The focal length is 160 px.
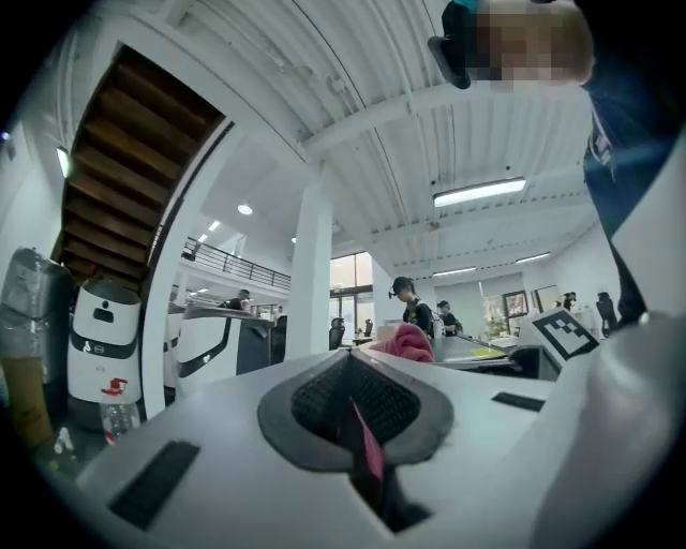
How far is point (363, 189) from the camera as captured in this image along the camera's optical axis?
1996mm

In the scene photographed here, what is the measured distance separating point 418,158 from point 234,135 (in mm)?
1784

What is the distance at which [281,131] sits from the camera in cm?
102.1

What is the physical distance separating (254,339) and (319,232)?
1.009 meters

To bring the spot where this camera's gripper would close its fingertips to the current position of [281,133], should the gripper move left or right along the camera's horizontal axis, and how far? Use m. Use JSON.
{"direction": "left", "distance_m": 0.541}

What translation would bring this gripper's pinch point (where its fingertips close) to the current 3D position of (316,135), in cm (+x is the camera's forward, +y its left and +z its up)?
(113.1, 28.8, 130.4)

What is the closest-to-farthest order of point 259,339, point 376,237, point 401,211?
point 259,339
point 401,211
point 376,237

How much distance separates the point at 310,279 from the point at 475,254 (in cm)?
437.9

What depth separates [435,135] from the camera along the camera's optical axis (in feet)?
3.998

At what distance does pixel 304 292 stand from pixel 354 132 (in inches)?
54.08

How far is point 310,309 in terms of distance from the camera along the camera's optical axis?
1.094 m

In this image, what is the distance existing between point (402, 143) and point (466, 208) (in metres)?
1.639

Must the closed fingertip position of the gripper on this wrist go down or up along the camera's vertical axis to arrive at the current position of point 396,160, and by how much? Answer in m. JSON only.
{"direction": "up", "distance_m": 1.271}

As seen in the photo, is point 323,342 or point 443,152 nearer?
point 323,342

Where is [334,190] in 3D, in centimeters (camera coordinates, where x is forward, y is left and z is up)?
(172.7, 13.4, 90.2)

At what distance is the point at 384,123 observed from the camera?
1178 millimetres

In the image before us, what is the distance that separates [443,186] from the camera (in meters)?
1.825

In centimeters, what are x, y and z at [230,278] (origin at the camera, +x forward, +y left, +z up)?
(539.9, 440.9, -32.8)

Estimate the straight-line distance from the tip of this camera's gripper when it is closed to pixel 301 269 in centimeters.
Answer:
119.9

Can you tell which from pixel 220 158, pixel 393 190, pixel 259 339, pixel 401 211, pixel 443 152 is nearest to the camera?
pixel 220 158

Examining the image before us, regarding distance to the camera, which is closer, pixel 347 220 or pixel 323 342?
pixel 323 342

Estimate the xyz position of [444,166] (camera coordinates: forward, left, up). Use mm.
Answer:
(1553, -1152, 1219)

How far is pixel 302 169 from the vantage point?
1397mm

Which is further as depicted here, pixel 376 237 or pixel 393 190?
pixel 376 237

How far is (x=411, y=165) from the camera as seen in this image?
160.6 centimetres

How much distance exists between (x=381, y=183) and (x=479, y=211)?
1.792 m

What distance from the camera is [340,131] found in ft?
3.640
